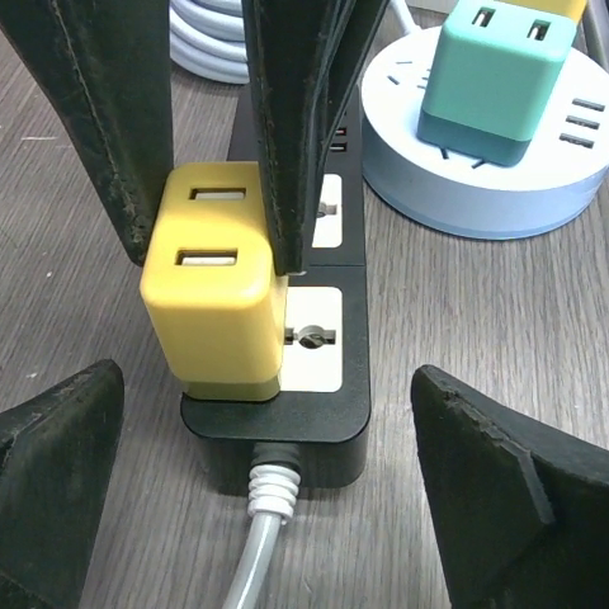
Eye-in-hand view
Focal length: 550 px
distance, fingertips to the yellow plug at 215,291 (centimeters):
5.0
end effector tip to the round white socket hub distance (centimeters):
11.1
lateral move to align with the teal adapter (centimeters):
right by 7.5
